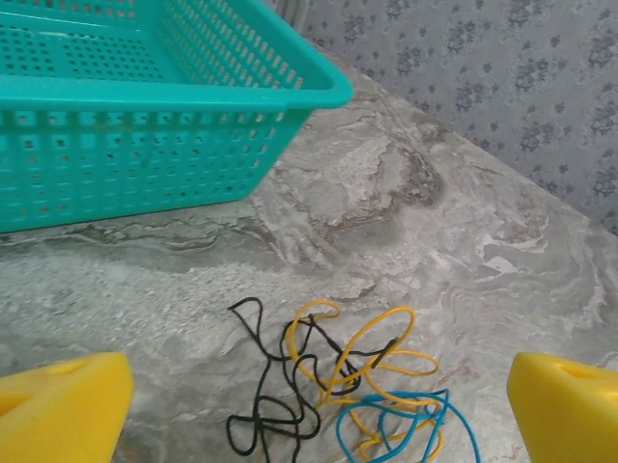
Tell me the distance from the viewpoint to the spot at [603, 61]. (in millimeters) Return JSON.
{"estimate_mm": 476}
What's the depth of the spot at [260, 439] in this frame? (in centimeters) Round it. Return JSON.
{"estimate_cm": 17}
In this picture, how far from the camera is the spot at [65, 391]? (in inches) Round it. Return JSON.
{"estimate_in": 3}
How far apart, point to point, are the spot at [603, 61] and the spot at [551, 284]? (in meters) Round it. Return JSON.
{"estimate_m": 0.33}
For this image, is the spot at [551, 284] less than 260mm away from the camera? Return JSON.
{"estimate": false}
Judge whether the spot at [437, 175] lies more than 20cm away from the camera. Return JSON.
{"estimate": true}
